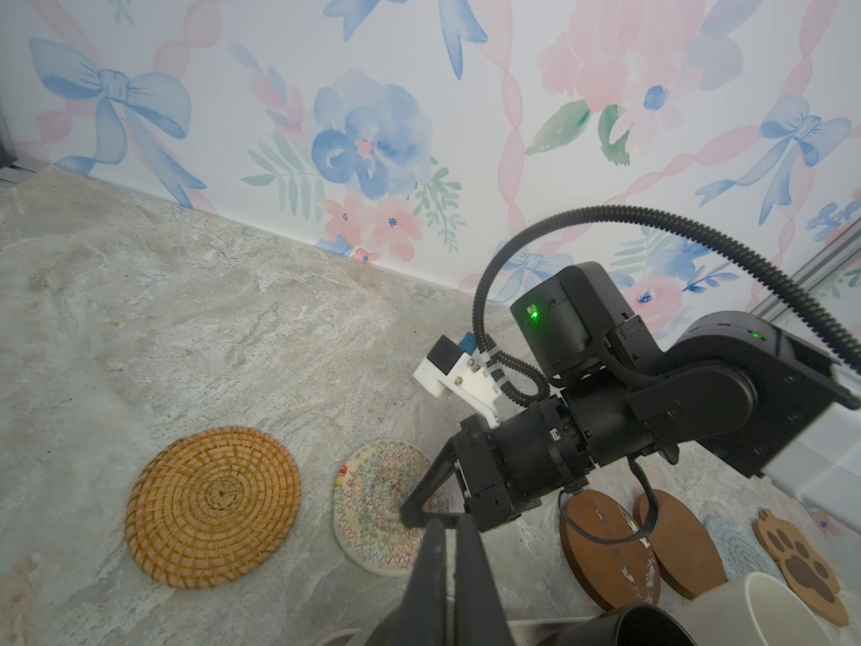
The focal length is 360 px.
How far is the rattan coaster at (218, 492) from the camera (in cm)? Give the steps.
Real span: about 10.5 cm
Opposite edges: (190, 436), (236, 579)
Apparent span = sqrt((236 - 190)^2 + (579 - 436)^2) = 150 px
Distance from the camera = focal length * real span / apparent span = 360 * 10.5 / 150 = 25.2 cm
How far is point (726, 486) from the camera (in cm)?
53.7
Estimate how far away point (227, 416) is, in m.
0.307
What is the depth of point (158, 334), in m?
0.330
